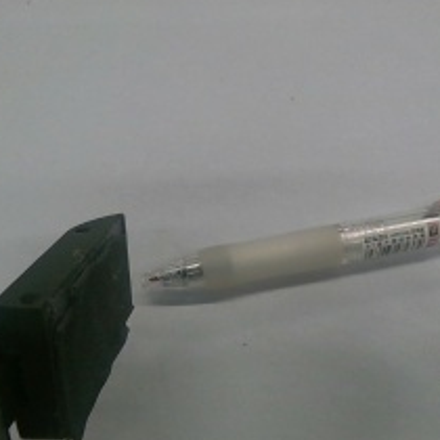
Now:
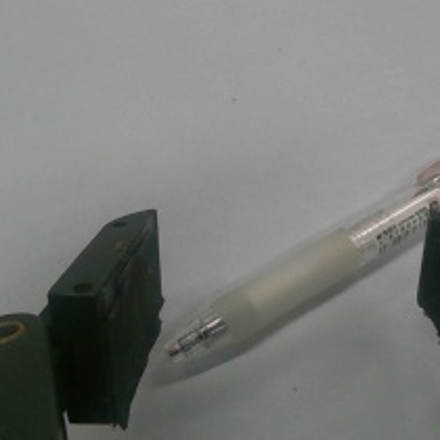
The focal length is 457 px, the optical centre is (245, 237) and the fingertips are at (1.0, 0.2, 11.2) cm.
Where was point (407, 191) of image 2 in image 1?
[415, 212]
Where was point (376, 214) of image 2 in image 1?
[374, 222]
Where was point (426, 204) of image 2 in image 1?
[425, 226]
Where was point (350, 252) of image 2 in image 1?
[336, 247]
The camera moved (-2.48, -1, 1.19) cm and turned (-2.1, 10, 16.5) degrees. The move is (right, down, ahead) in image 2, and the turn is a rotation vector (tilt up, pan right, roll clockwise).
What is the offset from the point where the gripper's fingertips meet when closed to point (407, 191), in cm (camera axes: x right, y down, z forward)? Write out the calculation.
In image 1: (415, 212)
Lens distortion: small
With the camera's turn undone = (415, 212) rotated by (2.1, -10, -16.5) degrees = (315, 163)
Parallax in x = 315 - 407 = -92 px
Pixels from centre = 315 - 245 = 70 px
Depth = (focal length · move right - pixels from centre · move ahead) / parallax = (457 · (-2.48) - 70 · 1.19) / (-92) = (-1133.36 - 83.3) / (-92) = -1216.66 / (-92) = 13.2 cm
Right of the camera = (x - centre x) · depth / focal length = (407 - 245) · 13.2 / 457 = 4.7 cm
Down from the camera = (y - centre y) · depth / focal length = (191 - 237) · 13.2 / 457 = -1.3 cm
From the fingertips = (right, down, depth) - fingertips = (4.7, -1.3, 13.2) - (1.0, 0.2, 11.2) = (3.7, -1.5, 2.0) cm
If I closed now, would that point be between the fingertips? no
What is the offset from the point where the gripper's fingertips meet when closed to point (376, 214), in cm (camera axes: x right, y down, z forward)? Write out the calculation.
In image 1: (374, 222)
Lens distortion: small
With the camera's turn undone = (374, 222) rotated by (2.1, -10, -16.5) degrees = (281, 182)
Parallax in x = 281 - 376 = -95 px
Pixels from centre = 281 - 245 = 36 px
Depth = (focal length · move right - pixels from centre · move ahead) / parallax = (457 · (-2.48) - 36 · 1.19) / (-95) = (-1133.36 - 42.84) / (-95) = -1176.2 / (-95) = 12.4 cm
Right of the camera = (x - centre x) · depth / focal length = (376 - 245) · 12.4 / 457 = 3.6 cm
Down from the camera = (y - centre y) · depth / focal length = (214 - 237) · 12.4 / 457 = -0.6 cm
From the fingertips = (right, down, depth) - fingertips = (3.6, -0.6, 12.4) - (1.0, 0.2, 11.2) = (2.6, -0.8, 1.2) cm
If I closed now, would that point be between the fingertips? maybe
